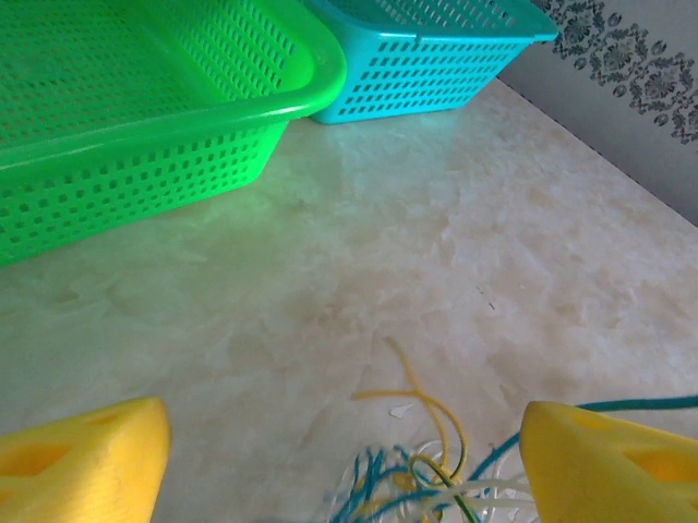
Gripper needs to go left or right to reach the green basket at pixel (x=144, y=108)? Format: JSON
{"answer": "left"}
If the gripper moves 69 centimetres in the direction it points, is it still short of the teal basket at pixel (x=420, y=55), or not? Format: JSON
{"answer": false}
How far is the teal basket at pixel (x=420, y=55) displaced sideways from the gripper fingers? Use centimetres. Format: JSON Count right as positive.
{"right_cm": 5.6}
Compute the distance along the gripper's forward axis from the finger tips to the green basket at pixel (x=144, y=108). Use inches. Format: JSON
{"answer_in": 10.0}
